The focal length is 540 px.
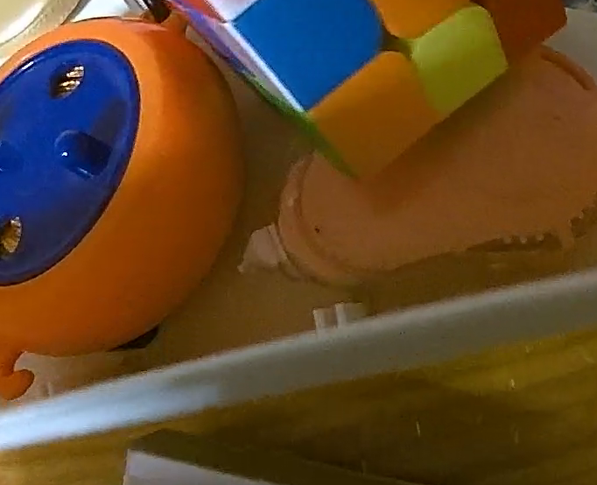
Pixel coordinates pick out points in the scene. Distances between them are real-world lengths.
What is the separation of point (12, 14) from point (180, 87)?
0.265ft

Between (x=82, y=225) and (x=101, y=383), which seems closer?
(x=82, y=225)

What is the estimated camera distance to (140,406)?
0.117 meters

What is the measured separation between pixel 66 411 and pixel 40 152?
0.206ft

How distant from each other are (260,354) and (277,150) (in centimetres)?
4.6

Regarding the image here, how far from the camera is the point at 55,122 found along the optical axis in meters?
0.102

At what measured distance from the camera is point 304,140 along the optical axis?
0.395 ft

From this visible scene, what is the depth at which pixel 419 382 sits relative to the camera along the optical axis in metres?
0.106

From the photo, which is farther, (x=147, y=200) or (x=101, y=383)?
(x=101, y=383)

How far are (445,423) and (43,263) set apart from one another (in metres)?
0.086

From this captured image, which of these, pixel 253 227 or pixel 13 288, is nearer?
pixel 13 288

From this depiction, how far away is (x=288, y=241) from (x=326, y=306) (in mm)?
16

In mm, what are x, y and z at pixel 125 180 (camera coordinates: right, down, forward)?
(-31, -12, 94)

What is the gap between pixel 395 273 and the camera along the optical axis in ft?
0.344

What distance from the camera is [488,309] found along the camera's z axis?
9.8cm

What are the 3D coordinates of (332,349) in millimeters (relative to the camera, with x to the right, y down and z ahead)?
(7, 21, 104)

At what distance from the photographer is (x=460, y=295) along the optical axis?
0.101 m

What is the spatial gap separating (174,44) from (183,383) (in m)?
0.071

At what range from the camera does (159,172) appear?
95 mm

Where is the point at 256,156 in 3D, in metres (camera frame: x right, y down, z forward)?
(-0.010, -0.020, 0.123)

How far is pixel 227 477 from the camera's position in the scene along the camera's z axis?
0.087 metres
